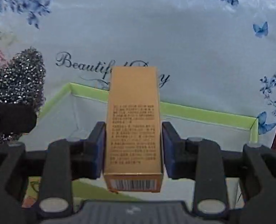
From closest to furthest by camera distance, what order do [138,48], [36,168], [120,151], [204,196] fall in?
[204,196] → [36,168] → [120,151] → [138,48]

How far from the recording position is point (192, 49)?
1.006 feet

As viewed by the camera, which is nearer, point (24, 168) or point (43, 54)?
point (24, 168)

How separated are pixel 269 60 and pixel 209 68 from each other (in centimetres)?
7.3

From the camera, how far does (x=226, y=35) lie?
283 mm

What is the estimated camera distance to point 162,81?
34.4 cm

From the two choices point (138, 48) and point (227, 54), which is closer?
point (227, 54)

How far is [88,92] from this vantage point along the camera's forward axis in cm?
39.4

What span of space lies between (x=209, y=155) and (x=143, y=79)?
78mm

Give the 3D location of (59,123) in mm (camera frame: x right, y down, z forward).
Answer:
(-116, 19, 390)

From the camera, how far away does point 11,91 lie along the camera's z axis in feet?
0.578

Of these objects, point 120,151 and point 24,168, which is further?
point 120,151

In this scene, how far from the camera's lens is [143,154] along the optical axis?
0.424 ft

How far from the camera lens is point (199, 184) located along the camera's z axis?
0.237ft

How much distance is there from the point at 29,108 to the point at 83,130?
0.279m

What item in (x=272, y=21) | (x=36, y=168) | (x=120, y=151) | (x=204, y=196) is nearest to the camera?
(x=204, y=196)

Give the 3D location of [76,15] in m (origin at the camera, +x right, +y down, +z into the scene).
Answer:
(-0.082, -0.126, 0.331)

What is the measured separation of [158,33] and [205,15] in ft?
0.203

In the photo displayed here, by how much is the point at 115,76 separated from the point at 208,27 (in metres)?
0.174

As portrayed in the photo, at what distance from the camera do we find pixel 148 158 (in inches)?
5.04

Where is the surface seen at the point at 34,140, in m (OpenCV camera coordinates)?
(-0.135, 0.041, 0.334)

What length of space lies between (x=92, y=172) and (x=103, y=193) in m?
0.162

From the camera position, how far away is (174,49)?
0.315 metres
